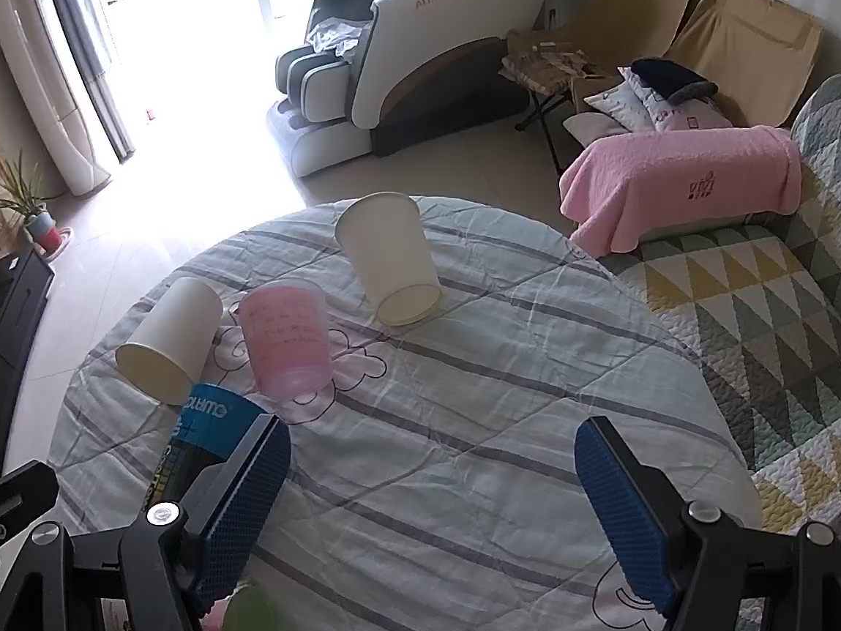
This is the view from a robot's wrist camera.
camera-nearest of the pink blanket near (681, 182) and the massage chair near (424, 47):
The pink blanket.
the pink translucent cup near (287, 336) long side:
8.5 cm.
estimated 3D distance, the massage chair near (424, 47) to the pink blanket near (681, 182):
112.9 cm.
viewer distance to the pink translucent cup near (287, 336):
29.5 cm.
